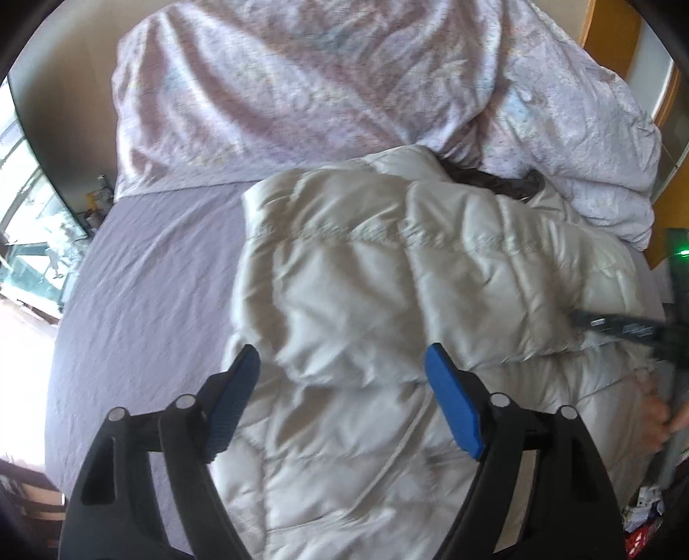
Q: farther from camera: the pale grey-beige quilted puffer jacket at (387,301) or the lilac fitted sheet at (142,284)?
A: the lilac fitted sheet
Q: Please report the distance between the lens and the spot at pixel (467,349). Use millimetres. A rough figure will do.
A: 156 mm
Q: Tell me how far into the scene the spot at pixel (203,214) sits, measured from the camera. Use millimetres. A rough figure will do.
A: 285 mm
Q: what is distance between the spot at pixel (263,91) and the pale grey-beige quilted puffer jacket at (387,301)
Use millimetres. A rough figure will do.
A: 284 mm
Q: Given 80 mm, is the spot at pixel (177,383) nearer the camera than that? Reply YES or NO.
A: NO
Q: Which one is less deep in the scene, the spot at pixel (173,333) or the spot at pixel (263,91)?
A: the spot at pixel (173,333)
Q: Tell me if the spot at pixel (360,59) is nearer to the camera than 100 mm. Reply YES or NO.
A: NO
